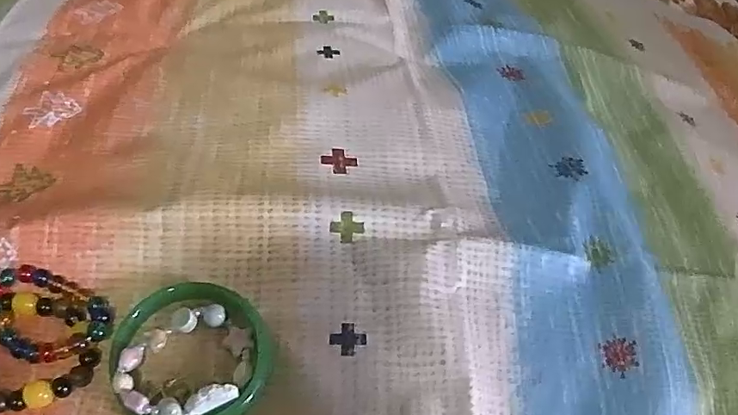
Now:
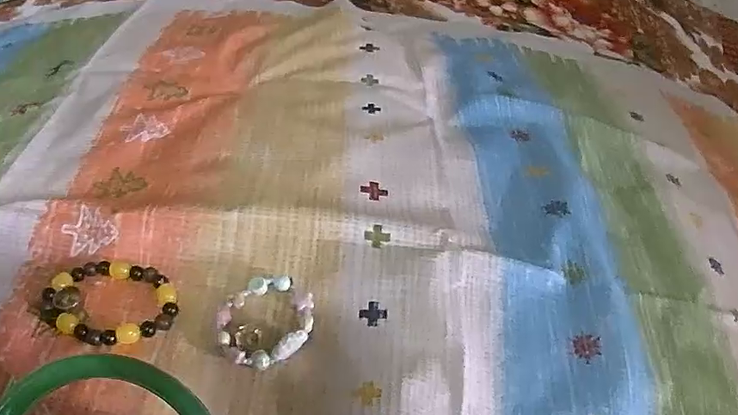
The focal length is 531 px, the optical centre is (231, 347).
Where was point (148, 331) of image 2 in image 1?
[62, 391]
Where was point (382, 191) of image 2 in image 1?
[349, 160]
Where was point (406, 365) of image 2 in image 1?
[396, 409]
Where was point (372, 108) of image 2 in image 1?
[328, 51]
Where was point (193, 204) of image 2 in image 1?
[108, 203]
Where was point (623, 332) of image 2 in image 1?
[659, 327]
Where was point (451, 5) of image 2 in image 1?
out of view
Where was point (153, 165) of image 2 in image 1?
[62, 154]
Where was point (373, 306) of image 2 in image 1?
[347, 329]
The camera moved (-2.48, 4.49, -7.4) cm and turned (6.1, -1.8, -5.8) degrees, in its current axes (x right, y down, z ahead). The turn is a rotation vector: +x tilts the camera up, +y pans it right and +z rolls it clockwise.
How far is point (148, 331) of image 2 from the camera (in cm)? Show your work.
Same point in image 1: (62, 391)
Lens distortion: too large to triangulate
Depth by eye ~ 30.7 cm
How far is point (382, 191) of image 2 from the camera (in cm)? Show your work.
Same point in image 1: (349, 160)
Lens distortion: too large to triangulate
Depth by eye ~ 35.8 cm
